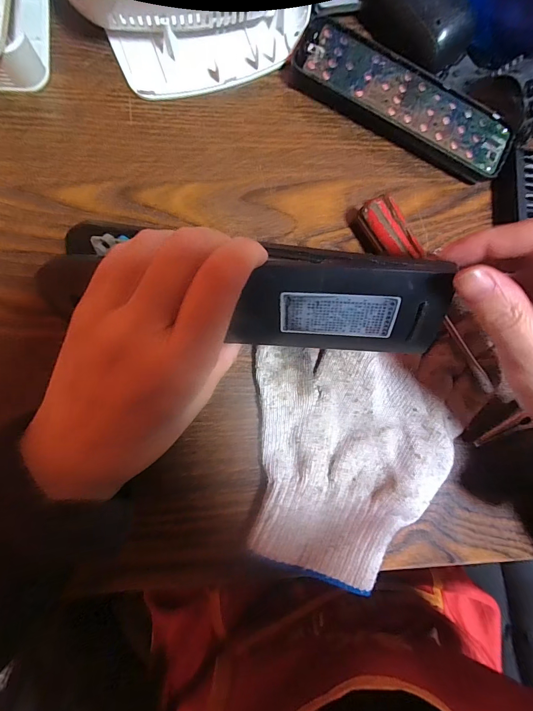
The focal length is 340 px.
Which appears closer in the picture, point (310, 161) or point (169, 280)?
point (169, 280)

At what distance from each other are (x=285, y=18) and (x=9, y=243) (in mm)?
226

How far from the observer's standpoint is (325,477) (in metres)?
0.21

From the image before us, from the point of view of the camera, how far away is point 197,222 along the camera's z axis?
0.22 metres

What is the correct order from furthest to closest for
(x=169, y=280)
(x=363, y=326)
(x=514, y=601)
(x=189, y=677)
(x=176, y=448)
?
1. (x=514, y=601)
2. (x=189, y=677)
3. (x=176, y=448)
4. (x=363, y=326)
5. (x=169, y=280)

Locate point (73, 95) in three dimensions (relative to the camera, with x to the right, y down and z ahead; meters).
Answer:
(-0.121, -0.164, 0.213)

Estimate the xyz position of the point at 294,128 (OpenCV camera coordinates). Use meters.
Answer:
(0.019, -0.153, 0.228)

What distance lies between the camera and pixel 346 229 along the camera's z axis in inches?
9.01

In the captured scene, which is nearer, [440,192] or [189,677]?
[440,192]

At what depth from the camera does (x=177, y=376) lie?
127mm

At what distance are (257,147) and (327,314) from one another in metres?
0.14

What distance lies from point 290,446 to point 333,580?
0.08 meters

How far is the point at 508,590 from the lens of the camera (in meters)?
0.42

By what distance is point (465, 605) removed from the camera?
15.29 inches

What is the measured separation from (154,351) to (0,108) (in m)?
0.21

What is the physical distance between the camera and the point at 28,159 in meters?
0.21

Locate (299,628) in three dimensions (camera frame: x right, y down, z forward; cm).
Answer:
(3.1, 25.6, 31.8)

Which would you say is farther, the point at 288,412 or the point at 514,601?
the point at 514,601

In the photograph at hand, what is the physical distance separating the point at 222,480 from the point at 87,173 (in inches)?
8.23

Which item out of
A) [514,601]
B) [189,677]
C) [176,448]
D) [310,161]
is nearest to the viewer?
[176,448]

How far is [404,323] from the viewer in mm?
158

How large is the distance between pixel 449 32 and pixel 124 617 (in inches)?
26.38

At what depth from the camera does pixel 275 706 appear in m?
0.22
